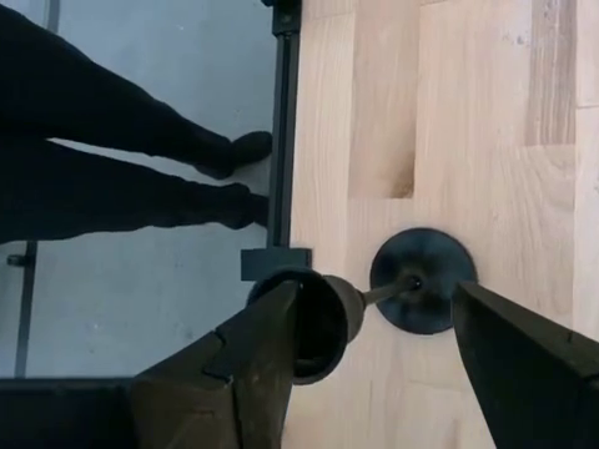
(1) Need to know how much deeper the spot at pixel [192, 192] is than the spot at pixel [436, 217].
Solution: 0.741 m
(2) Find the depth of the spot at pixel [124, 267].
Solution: 1.597 m
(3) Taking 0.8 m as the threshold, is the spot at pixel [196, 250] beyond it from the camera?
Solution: Yep
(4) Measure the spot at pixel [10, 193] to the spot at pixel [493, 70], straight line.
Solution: 0.653 m
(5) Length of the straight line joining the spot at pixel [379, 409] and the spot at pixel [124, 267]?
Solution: 1.510 m
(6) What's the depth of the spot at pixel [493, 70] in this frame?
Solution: 0.247 m
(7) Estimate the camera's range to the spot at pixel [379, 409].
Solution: 0.268 m
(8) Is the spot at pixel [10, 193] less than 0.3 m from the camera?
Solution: Nope
